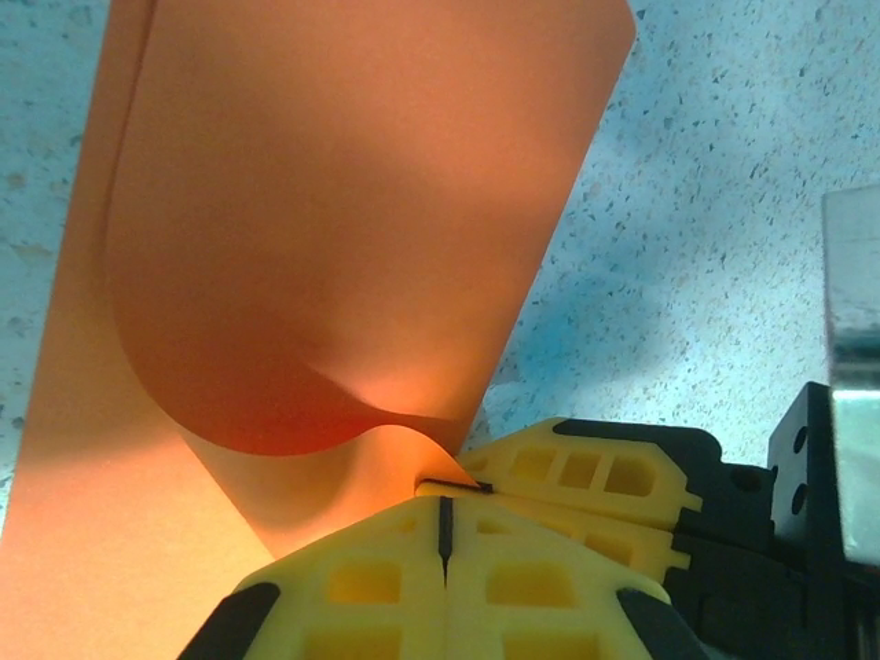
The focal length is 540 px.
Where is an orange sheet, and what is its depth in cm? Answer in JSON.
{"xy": [319, 195], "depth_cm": 9.7}
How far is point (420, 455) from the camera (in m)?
0.130
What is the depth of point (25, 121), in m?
0.070
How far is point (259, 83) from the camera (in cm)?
8.5
